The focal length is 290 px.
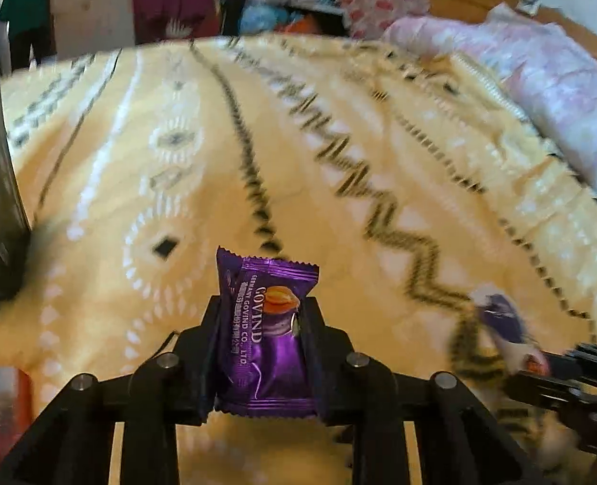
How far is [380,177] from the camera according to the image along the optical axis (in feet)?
1.178

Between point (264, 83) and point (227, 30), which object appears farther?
point (227, 30)

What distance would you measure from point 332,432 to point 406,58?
89.9cm

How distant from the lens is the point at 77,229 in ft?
0.677

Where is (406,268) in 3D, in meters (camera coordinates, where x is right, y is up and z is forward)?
(0.098, -0.023, 0.254)

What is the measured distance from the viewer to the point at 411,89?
61.5 centimetres

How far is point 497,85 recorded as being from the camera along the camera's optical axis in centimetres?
48.7

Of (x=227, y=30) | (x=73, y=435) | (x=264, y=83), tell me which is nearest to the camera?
(x=73, y=435)

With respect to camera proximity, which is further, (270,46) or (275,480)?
(270,46)

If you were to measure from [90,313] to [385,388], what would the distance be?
0.190m

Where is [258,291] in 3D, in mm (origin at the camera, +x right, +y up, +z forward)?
(-16, -19, 114)

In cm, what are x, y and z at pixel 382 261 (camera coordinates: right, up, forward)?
(7.5, -1.7, 25.6)

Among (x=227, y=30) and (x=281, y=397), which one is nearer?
(x=281, y=397)

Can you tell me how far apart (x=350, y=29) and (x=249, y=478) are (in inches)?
55.90

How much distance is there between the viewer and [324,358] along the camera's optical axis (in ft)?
0.266

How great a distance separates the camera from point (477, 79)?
1.661 ft

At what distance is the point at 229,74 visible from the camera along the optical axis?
1.880 ft

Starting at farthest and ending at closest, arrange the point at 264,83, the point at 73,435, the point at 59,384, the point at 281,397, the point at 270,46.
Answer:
the point at 270,46
the point at 264,83
the point at 59,384
the point at 281,397
the point at 73,435

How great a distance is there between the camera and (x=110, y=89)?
442 mm

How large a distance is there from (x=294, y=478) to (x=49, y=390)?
0.157m

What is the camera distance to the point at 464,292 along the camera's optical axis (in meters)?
0.242

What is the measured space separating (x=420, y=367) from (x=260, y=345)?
0.489 feet

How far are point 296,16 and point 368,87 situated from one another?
951mm
